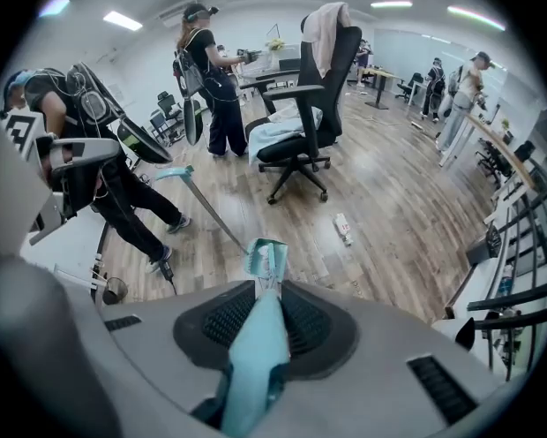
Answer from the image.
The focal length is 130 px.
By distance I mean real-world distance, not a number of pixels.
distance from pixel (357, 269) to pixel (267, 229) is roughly 0.64 m
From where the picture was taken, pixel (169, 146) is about 2.32 m away.
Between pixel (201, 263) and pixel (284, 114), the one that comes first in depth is pixel (284, 114).
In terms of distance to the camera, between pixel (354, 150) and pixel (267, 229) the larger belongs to pixel (354, 150).
